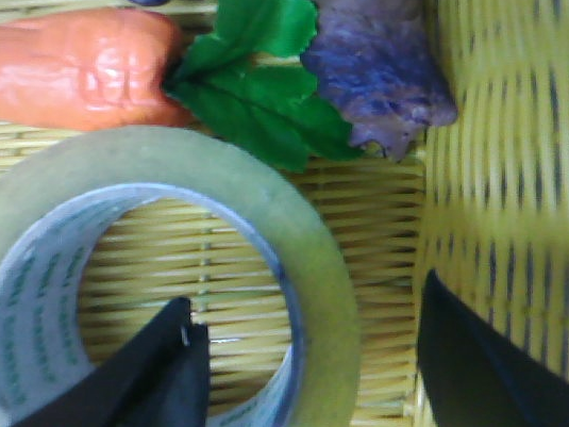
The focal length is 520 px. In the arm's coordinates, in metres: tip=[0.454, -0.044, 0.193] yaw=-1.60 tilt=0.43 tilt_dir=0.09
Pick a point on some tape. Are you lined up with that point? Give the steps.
Tape: at (324, 297)
Spot straight below the gripper: (315, 321)
Error right in the picture ≈ 0.002 m
Error up in the picture ≈ 0.006 m
Picture right, in the arm's axes = (cos(yaw), sin(yaw)) = (cos(-1.60), sin(-1.60)) = (-0.029, -1.000)
Picture up, in the arm's axes = (-sin(yaw), cos(yaw)) = (1.000, -0.029)
Move = error right × picture right + error up × picture up = 0.002 × (-0.029, -1.000) + 0.006 × (1.000, -0.029) = (0.006, -0.002) m
Target = tip + move = (0.454, -0.044) + (0.006, -0.002) = (0.460, -0.046) m
Distance to move = √(0.006² + (-0.002)²) = 0.006 m
Lined up (within 0.02 m)? 0.006 < 0.02, so yes
